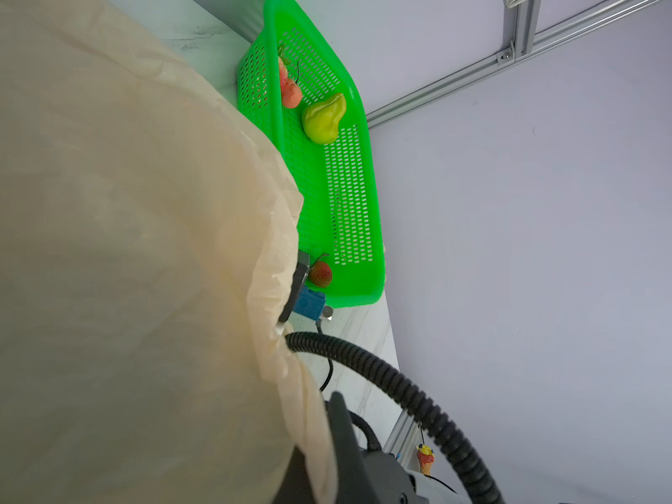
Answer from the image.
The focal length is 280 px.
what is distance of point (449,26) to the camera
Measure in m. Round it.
Approx. 0.52 meters.
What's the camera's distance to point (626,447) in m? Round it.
Approx. 0.60 meters.
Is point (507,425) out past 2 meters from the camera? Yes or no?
No.
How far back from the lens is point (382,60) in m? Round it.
Approx. 0.58 meters.
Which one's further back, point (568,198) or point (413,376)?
Point (413,376).
